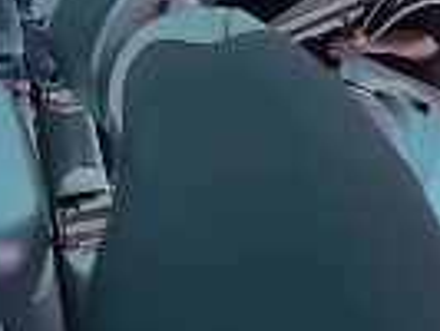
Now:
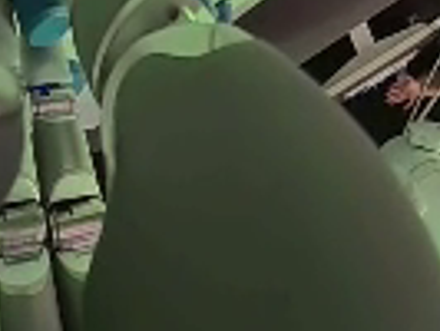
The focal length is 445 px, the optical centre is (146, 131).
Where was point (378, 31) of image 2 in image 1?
out of view
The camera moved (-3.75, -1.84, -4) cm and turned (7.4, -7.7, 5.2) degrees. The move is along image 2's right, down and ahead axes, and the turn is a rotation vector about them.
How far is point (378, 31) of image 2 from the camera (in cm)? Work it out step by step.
In image 1: out of view, so can't triangulate
Depth by eye ≈ 156.0 cm
